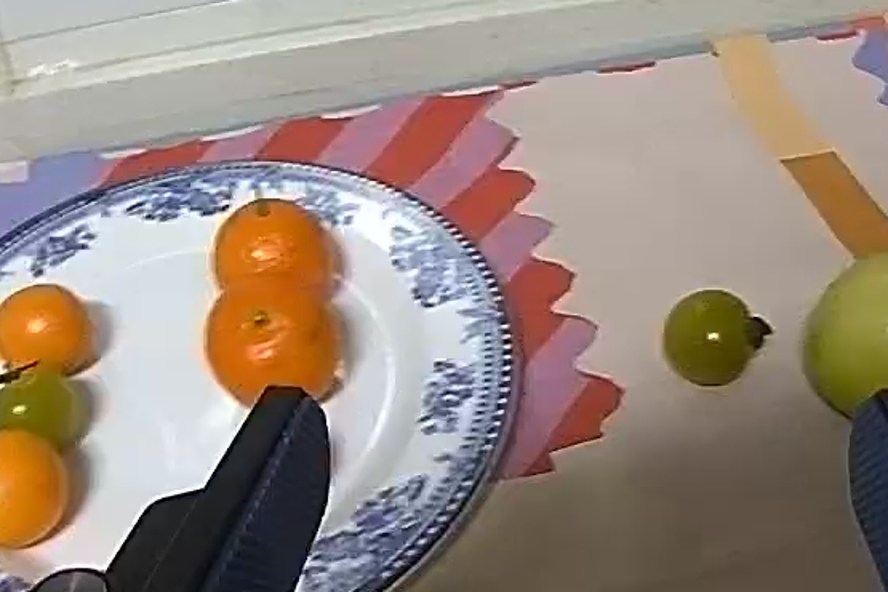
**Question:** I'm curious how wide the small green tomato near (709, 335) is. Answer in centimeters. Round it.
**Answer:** 3 centimeters

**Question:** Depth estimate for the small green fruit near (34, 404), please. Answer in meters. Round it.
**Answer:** 0.25 meters

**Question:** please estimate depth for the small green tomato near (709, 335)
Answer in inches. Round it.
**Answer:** 11 inches

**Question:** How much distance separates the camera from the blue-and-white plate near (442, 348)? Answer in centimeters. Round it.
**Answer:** 29 centimeters

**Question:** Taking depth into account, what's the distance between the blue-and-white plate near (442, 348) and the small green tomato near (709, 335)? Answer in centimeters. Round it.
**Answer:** 8 centimeters

